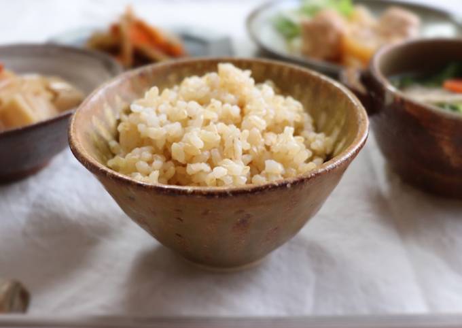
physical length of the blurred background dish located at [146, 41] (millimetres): 125
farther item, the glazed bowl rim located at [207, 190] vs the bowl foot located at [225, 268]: bowl foot
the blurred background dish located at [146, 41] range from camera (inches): 20.5
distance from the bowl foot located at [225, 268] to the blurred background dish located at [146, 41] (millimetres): 233
